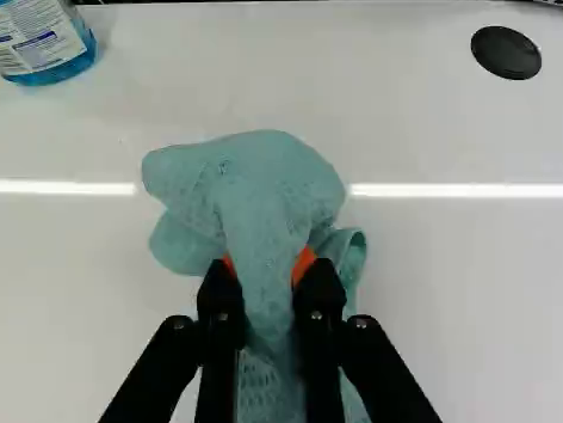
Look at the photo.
how far is it point <263, 164> to point <315, 56>
Use inches. Roughly is fine. Leave out the unit.

11

Tell me how much more distant point <54, 185> is than the green towel near <263, 185>. Use inches. Roughly is fine. Leave out the unit.

6

Could you tell me how far apart point <175, 158> and the green towel near <263, 185> really are (inches)? Roughly is fine. Leave out the unit.

2

In this picture, how far from the camera is point <315, 56> (inches)? Roughly is fine. Leave out the unit.

14

Quick one: depth of point <263, 164> (inches)? Roughly is fine. Leave out the unit.

5

What depth does the camera see point <314, 192> at (inches)? Roughly is fine. Leave out the unit.

5

Determine whether point <533, 139> or point <175, 158> is closer to the camera.

point <175, 158>

